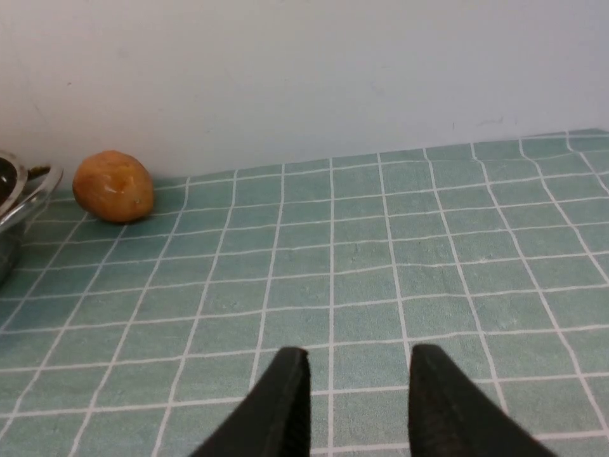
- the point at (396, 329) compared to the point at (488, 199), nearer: point at (396, 329)
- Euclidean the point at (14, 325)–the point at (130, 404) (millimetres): 142
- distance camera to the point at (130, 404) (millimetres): 341
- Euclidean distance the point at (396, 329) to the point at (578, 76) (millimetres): 333
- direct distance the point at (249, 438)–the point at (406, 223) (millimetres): 404
